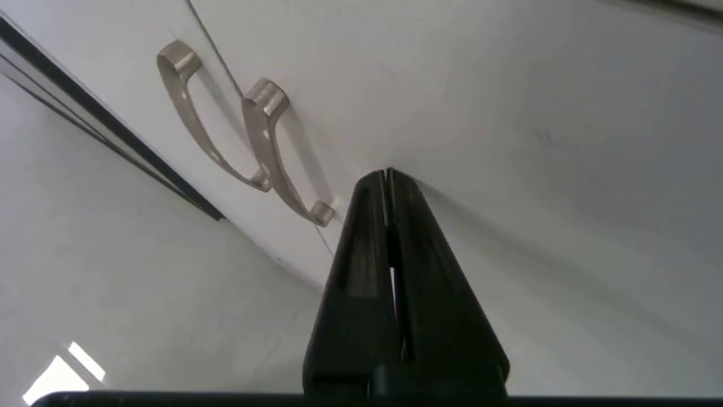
Is the spot at pixel 297,371 at a shallower depth than the spot at pixel 209,223?
1) No
2) Yes

2) Yes

Determine the distance from the spot at pixel 297,371 to the spot at pixel 209,223.
1) 7.7 inches
2) 16.5 inches

2) 16.5 inches

Which one is more in the foreground, the spot at pixel 301,318 or the spot at pixel 482,204?
1) the spot at pixel 482,204
2) the spot at pixel 301,318

1) the spot at pixel 482,204

So how far away from us is the spot at pixel 465,205 in this picture?
1) 5.8 inches
2) 1.4 inches
3) 2.8 inches

1) 5.8 inches

Please compute the straight-line distance between the spot at pixel 482,204 and the spot at pixel 465,205. (in inches)

0.4 inches

